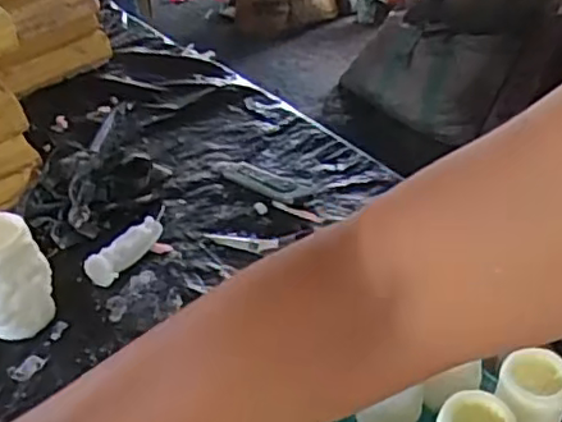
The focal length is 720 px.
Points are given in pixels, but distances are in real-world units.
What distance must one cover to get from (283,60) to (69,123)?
67.98 inches

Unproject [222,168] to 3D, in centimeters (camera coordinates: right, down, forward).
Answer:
(-7.0, -5.1, 85.8)

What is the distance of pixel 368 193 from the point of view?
79.6cm

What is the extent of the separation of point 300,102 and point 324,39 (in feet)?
1.41

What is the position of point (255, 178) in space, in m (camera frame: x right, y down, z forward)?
(-0.029, -0.037, 0.816)

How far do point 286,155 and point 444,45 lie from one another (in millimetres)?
1356

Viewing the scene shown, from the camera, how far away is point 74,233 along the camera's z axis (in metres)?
0.76

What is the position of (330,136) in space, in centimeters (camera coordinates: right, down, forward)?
(6.0, -9.1, 88.1)

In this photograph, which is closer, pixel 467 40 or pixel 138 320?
pixel 138 320

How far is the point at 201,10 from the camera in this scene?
2.79 metres

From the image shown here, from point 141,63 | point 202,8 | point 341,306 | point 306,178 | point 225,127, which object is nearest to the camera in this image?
point 341,306

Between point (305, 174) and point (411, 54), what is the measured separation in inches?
52.60

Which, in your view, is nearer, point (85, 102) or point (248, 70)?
point (85, 102)

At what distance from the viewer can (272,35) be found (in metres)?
2.71

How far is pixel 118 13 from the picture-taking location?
119.3 centimetres

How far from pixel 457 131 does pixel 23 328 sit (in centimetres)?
170.3

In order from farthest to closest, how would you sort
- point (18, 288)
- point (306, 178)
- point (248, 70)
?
1. point (248, 70)
2. point (306, 178)
3. point (18, 288)

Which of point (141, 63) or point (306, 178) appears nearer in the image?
point (306, 178)

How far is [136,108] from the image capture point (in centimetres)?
98.2

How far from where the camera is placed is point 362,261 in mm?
322

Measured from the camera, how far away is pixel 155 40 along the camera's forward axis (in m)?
1.11

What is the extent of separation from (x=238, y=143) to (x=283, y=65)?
1753 mm

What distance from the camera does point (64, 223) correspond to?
2.518 ft
